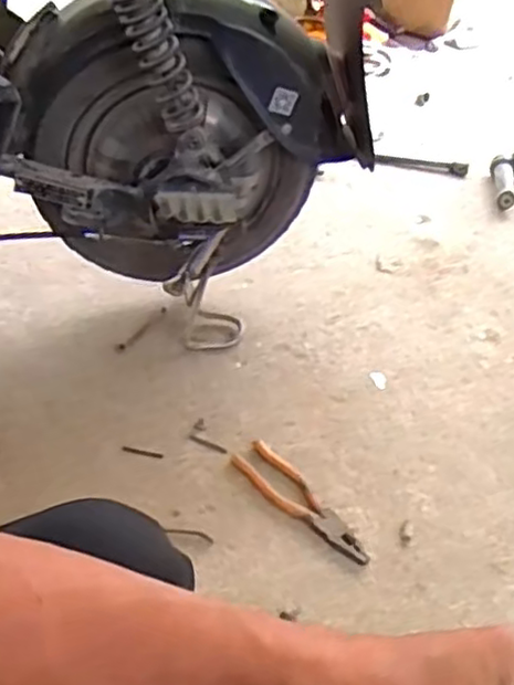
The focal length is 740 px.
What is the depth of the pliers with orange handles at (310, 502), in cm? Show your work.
Edges: (250, 444), (369, 563)
Physical size ≈ 19.1 cm
Size in the image = √((369 - 250)² + (563 - 444)²) = 168 px
Depth = focal length · physical size / size in the image = 740 · 19.1 / 168 = 84.1 cm
